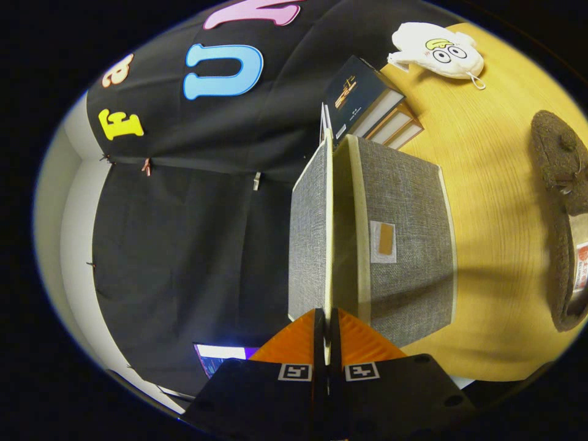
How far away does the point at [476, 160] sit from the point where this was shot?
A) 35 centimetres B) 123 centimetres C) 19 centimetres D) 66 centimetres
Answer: C)
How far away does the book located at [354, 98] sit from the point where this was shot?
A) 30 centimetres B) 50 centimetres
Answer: A)
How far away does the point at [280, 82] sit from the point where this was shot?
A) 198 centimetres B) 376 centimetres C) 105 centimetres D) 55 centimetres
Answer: D)
